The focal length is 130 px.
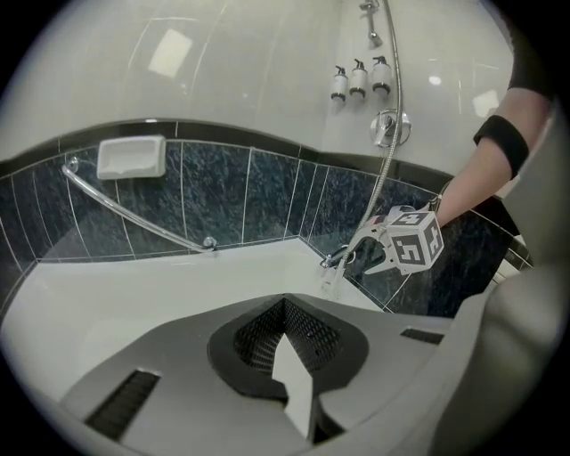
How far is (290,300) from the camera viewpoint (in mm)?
96

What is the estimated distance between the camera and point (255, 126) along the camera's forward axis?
411mm

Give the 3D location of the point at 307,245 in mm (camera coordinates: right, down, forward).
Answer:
(142, 111, 734)

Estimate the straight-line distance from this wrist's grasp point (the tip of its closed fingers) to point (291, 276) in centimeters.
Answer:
46.3

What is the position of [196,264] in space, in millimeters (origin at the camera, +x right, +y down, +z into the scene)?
(-339, 157, 472)

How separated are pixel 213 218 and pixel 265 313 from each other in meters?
0.48

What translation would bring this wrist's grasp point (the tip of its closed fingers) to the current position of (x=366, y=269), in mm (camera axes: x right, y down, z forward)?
(201, 56, 184)

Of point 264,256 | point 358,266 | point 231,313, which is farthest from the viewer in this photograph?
point 264,256

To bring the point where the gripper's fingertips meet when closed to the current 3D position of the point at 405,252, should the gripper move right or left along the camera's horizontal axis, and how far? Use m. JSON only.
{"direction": "right", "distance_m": 0.184}

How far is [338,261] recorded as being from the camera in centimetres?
47.5

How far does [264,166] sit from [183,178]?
0.29 m

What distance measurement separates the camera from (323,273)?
46.4 cm

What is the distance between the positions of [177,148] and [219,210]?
260mm

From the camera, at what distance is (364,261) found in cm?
45.8

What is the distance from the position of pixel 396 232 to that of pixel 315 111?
1.995 feet

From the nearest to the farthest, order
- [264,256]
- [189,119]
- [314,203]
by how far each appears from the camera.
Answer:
1. [189,119]
2. [264,256]
3. [314,203]

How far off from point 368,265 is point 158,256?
2.337 feet

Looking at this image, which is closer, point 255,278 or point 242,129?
point 242,129

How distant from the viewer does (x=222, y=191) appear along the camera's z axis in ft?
1.51

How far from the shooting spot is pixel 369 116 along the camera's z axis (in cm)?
36.7

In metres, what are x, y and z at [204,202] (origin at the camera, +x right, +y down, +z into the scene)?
(-0.278, -0.082, 0.443)

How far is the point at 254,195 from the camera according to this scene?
53.4 cm

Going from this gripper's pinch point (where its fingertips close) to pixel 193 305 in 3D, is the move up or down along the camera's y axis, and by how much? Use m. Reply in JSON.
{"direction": "down", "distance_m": 0.206}

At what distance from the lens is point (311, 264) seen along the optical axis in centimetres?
61.8

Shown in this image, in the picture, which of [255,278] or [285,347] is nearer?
[285,347]

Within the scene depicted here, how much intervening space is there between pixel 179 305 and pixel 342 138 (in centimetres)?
87.1
